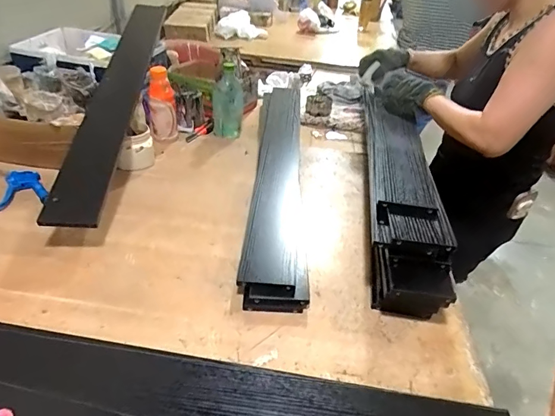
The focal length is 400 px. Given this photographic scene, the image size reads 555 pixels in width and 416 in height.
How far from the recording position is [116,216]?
819 mm

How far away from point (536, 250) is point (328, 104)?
1.343m

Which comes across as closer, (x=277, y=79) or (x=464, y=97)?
(x=464, y=97)

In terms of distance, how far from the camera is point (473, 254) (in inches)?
42.59

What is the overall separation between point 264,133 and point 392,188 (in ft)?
1.549

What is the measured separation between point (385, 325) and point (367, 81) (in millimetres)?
700

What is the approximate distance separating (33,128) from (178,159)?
321mm

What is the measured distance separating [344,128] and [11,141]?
2.822 feet

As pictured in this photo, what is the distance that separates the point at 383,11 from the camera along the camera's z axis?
7.254 feet

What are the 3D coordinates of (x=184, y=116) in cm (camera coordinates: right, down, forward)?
(-25.8, -25.4, 110.5)

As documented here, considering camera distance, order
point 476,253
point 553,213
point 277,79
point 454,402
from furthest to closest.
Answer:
1. point 553,213
2. point 277,79
3. point 476,253
4. point 454,402

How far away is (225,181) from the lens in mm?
936

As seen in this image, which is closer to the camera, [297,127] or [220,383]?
[220,383]

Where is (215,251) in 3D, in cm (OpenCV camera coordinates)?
(-11.4, 8.1, 73.9)

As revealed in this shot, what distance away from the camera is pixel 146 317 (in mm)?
620

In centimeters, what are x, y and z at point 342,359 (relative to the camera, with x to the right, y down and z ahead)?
(9.5, 21.9, 58.1)

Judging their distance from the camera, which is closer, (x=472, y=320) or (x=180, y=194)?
(x=180, y=194)

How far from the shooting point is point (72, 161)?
79.1cm

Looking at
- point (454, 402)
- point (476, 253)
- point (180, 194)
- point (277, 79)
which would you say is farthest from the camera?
point (277, 79)

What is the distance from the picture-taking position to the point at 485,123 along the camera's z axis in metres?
0.801

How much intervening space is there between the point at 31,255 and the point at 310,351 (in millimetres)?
513

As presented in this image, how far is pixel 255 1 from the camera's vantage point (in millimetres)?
2017

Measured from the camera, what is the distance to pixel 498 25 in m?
0.955
